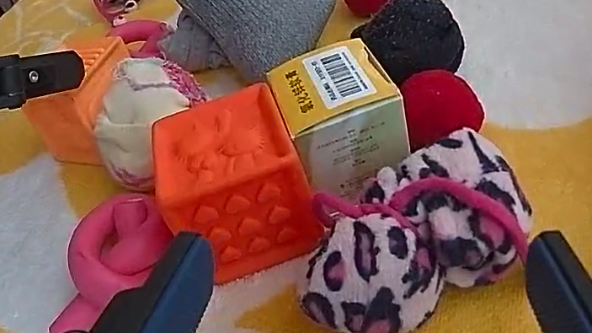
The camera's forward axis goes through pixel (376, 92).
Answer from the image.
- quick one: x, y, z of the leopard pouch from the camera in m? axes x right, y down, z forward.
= 0.003, 0.053, 0.150
